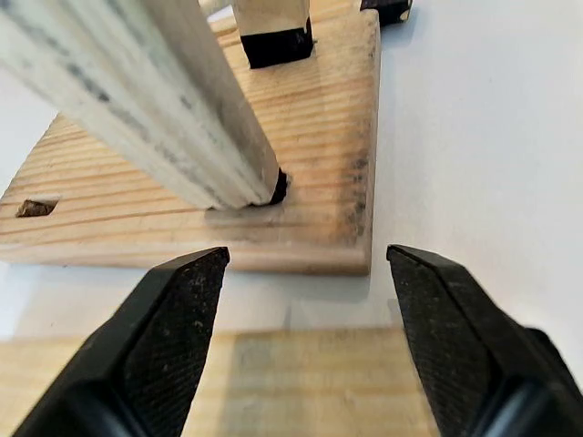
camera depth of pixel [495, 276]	4.2 inches
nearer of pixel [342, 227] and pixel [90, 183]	pixel [342, 227]
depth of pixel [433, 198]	5.1 inches
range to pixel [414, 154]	5.7 inches
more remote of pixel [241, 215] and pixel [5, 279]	pixel [5, 279]
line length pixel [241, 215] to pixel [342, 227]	1.6 inches
